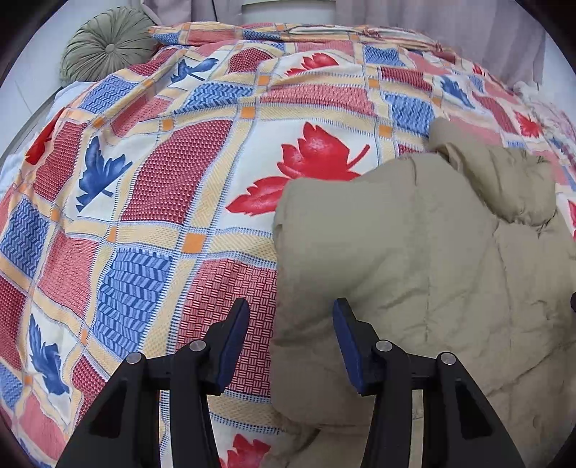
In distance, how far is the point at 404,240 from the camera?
5.28 inches

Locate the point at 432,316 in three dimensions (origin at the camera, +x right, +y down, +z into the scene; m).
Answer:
(0.090, 0.044, 0.114)

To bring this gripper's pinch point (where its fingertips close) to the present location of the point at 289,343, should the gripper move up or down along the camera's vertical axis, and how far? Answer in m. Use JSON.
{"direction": "down", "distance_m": 0.023}

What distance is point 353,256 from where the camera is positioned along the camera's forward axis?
0.134 meters

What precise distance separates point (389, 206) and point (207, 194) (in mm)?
158

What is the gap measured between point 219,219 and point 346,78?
29.4 centimetres

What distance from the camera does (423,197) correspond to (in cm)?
15.8

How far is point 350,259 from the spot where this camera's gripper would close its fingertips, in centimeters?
4.6

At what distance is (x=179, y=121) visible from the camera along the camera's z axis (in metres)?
0.248

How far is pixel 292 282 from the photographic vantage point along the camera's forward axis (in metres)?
0.134

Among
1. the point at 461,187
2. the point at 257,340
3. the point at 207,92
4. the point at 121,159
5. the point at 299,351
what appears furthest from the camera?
the point at 207,92

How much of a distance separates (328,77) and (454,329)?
1.174 ft

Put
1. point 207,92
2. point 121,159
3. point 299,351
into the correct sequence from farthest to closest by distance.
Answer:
point 207,92 > point 121,159 > point 299,351

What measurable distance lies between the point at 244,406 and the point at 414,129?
0.364 m

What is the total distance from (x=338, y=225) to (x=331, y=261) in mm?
25

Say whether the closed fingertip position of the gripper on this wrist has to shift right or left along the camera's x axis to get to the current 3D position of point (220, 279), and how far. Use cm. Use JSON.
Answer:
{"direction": "left", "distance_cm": 5.1}

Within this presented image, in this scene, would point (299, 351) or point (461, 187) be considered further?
point (461, 187)

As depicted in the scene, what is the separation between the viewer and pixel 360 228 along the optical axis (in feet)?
0.457

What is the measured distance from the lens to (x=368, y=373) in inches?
2.67

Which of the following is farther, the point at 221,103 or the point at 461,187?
the point at 221,103

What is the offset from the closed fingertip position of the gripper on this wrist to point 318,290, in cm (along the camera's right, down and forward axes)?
(1.7, -0.9, 0.0)

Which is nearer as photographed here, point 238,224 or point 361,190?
point 361,190

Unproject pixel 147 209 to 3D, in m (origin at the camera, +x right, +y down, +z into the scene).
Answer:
(-0.144, -0.037, 0.189)

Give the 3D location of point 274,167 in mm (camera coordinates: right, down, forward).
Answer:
(-16, -80, 214)

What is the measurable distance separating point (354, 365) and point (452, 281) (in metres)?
0.099

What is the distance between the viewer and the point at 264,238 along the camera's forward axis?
7.07 inches

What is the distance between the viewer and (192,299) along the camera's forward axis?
0.492ft
